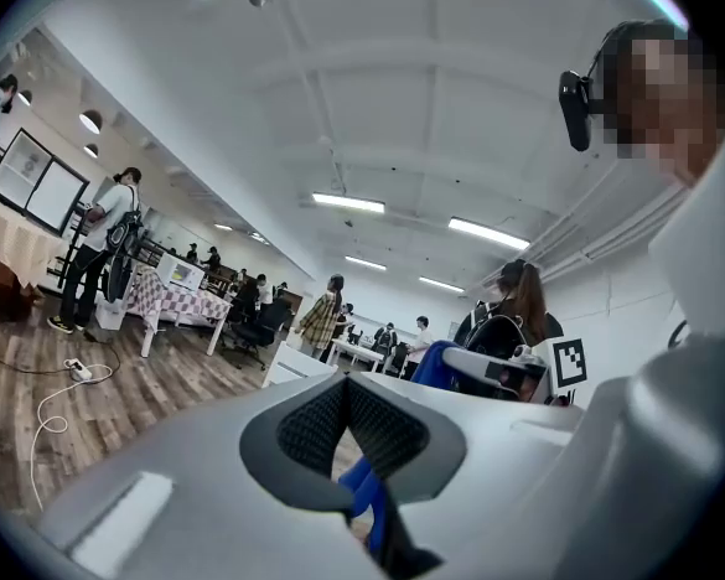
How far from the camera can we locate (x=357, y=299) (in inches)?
230.94

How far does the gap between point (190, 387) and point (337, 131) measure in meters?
3.720

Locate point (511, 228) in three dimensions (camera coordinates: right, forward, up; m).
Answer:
(2.794, 2.921, 1.095)

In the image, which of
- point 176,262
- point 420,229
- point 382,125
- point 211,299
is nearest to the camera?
point 176,262

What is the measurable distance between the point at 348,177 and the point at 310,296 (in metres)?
3.997

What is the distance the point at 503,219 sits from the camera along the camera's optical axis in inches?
112.13

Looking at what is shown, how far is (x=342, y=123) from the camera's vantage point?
85.16 inches

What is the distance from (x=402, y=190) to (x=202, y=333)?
425.3cm

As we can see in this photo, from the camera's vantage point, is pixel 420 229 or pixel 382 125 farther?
pixel 420 229

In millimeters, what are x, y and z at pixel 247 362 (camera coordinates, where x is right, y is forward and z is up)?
(-1660, 2355, -1090)

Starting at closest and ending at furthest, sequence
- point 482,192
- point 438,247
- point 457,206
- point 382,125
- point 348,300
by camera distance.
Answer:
point 382,125 → point 482,192 → point 457,206 → point 438,247 → point 348,300

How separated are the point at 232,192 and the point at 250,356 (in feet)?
8.656

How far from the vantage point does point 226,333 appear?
277.2 centimetres

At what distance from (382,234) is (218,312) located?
3912mm

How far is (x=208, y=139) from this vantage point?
1.609 m

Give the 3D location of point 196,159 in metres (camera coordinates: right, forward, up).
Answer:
(-2.201, 1.593, 1.752)

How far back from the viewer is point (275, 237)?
3.843m

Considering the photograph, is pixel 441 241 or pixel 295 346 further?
pixel 441 241

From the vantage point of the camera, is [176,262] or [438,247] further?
[438,247]

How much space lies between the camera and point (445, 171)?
2475 millimetres

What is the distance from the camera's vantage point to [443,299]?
5.586 metres

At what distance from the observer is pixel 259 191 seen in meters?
2.933

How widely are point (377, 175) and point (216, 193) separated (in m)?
2.693
